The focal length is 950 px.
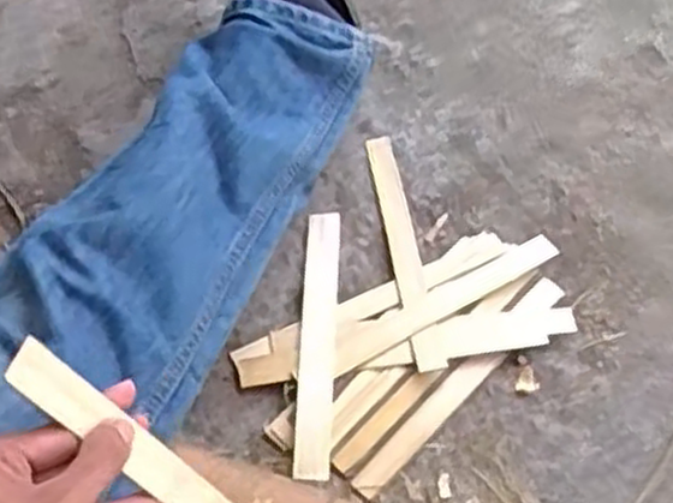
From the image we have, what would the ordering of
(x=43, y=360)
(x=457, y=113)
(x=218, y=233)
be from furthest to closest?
(x=457, y=113) > (x=218, y=233) > (x=43, y=360)

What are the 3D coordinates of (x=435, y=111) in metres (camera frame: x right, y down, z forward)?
(0.087, -0.124, 0.835)

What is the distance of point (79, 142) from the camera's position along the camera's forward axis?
2.655 feet

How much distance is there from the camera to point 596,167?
0.81 metres

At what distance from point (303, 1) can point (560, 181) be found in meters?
0.26

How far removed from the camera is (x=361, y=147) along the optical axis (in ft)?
2.66

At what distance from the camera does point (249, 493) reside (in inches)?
23.61

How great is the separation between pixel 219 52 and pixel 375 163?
16.3cm

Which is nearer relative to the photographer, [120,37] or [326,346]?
[326,346]

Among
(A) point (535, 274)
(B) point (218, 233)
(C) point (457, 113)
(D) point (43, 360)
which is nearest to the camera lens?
(D) point (43, 360)

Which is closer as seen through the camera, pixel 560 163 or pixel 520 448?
pixel 520 448

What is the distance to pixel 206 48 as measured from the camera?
74.5cm

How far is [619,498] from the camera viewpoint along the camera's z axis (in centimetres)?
65.6

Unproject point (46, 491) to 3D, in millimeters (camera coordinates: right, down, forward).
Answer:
(-130, 107, 435)

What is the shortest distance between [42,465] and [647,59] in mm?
661

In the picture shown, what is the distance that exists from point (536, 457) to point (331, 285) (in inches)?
7.92

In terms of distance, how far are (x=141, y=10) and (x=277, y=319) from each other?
13.55 inches

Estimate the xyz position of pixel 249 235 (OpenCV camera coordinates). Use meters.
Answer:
(-0.062, -0.011, 0.685)

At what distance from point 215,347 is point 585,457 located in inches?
10.70

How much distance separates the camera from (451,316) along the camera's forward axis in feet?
2.35

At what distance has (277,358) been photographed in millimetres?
699

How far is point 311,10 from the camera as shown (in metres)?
0.75

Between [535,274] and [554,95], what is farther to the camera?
[554,95]
